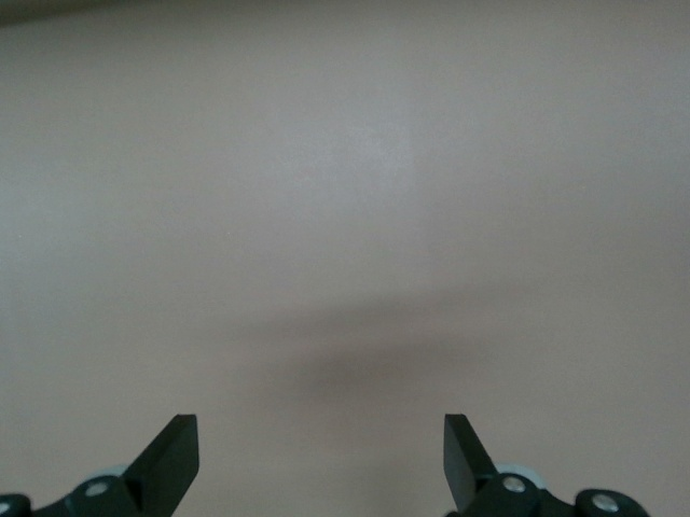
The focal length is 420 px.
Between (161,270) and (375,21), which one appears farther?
(161,270)

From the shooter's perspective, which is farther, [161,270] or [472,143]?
[161,270]

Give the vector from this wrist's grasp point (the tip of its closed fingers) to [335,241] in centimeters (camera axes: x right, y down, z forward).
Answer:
(-0.7, -9.2, 41.7)

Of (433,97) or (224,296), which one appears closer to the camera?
(433,97)

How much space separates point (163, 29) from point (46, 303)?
424 millimetres

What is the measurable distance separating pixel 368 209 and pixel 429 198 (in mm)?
85

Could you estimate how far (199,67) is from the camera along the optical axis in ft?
1.844

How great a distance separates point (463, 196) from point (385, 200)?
105 mm

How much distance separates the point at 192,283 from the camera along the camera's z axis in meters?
0.596

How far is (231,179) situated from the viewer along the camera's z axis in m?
0.577

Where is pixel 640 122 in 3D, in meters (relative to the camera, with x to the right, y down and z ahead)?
(0.387, -0.187, 0.548)

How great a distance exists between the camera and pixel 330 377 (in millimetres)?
603

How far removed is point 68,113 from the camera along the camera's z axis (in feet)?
1.889

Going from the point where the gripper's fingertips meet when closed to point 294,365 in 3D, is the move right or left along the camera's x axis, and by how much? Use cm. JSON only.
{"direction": "left", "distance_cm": 6.7}

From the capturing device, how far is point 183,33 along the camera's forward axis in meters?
0.558

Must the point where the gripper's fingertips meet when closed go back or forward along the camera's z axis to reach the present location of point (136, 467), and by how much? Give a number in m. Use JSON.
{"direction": "back", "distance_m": 0.049}

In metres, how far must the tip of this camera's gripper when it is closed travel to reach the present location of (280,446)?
0.507

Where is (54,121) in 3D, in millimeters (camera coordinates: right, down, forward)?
(-410, -198, 578)

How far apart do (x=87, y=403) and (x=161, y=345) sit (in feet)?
0.490

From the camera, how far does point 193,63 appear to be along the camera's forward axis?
22.11 inches

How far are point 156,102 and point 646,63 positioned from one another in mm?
652

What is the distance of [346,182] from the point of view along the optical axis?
0.572 metres

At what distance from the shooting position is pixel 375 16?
1.791 feet

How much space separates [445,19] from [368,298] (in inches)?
15.16

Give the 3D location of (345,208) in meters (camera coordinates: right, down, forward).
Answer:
(-0.004, -0.075, 0.576)
